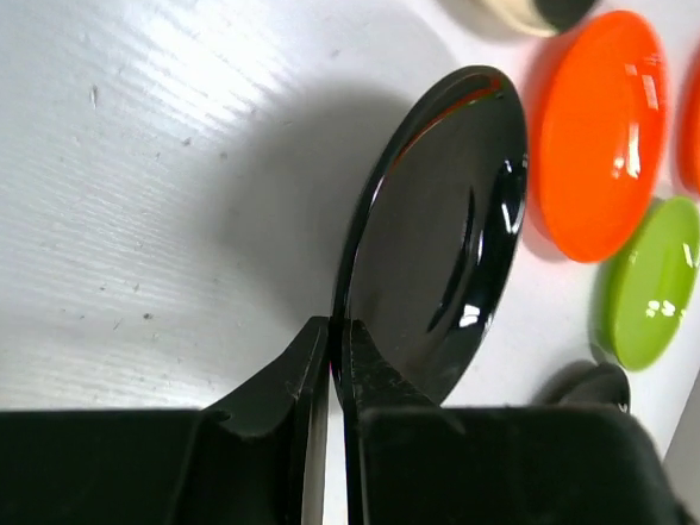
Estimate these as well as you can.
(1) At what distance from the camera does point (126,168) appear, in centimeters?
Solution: 15.0 cm
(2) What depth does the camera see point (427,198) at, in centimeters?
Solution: 18.5 cm
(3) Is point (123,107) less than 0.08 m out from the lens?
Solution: no
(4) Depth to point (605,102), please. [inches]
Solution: 11.7 in
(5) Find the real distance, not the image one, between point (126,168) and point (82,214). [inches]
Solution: 0.8 in
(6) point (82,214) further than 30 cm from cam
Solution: no
